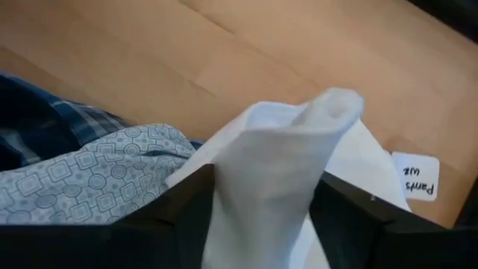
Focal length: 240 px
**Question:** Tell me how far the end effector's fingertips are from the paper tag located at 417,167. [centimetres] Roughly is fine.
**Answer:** The fingertips are 15 cm from the paper tag located at 417,167.

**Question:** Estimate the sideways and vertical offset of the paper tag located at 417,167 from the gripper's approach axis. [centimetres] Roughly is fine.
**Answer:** Aligning the claw with the paper tag located at 417,167 in the end effector's frame takes 13 cm right and 3 cm down.

